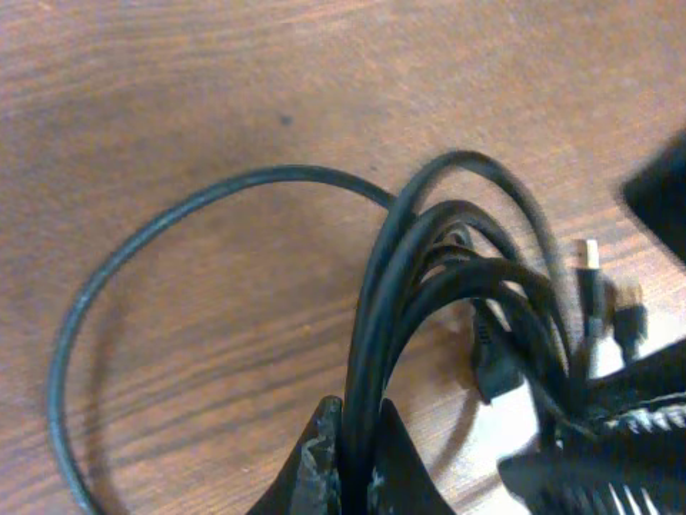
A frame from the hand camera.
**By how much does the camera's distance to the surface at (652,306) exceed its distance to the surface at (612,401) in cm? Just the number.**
9.3

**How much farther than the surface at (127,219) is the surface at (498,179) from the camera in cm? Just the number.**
3.3

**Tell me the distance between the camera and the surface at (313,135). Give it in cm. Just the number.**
23.2

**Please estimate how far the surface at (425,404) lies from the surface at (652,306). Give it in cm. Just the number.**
14.0

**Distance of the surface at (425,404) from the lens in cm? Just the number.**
21.3

